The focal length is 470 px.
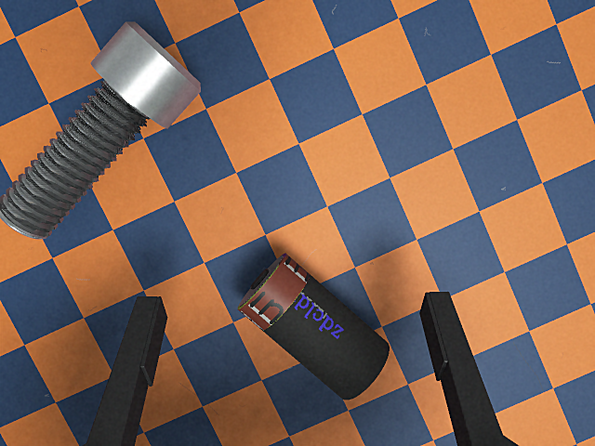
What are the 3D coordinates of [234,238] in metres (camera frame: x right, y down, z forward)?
(-0.024, 0.006, 0.179)

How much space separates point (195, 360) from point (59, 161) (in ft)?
0.29

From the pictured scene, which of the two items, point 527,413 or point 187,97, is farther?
point 527,413

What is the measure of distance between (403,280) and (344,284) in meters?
0.02

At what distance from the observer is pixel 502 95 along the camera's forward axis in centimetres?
17.4

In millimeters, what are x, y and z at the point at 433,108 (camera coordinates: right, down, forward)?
(50, -42, 175)

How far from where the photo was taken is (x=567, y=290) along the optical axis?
183 millimetres

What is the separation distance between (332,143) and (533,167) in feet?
0.25

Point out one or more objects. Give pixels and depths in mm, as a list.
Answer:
- bolt [99, 129]: 152 mm
- battery [315, 328]: 157 mm

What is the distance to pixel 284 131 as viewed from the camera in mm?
175

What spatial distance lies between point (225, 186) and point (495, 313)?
11.4 cm

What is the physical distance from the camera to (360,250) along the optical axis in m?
0.18

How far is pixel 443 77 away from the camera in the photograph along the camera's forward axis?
0.17 metres

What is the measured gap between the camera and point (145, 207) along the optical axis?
17.8 centimetres

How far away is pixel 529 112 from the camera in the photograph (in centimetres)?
17.5

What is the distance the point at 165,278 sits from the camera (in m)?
0.18
